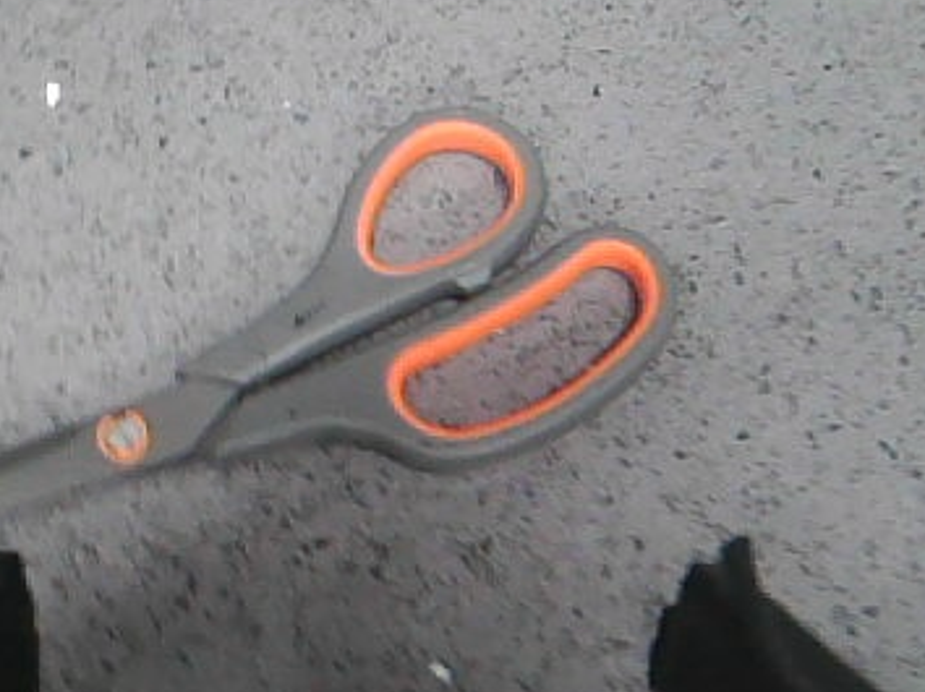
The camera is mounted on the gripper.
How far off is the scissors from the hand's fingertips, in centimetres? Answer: 15.1 cm
